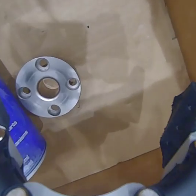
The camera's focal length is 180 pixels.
What is the distance between the camera and the metal flange seen at (48,91)? Round it. Answer: 6 inches
For my lab report, what is the width of the metal flange seen at (48,91)? Round it. Answer: 2 inches
